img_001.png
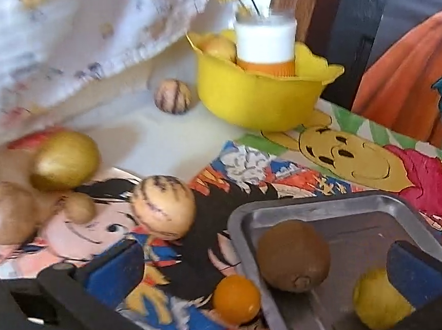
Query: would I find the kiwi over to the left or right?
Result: right
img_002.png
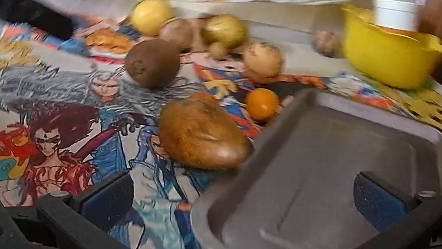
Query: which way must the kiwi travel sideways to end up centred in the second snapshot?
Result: right
